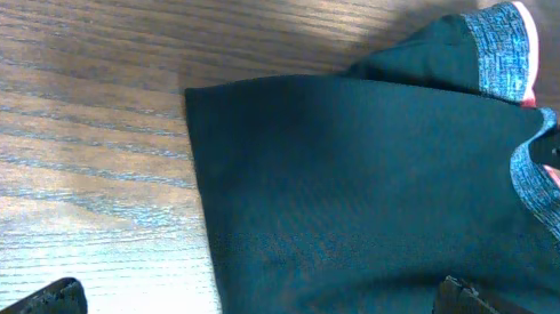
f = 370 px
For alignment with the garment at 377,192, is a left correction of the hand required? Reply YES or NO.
NO
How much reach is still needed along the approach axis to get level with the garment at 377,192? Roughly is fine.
5in
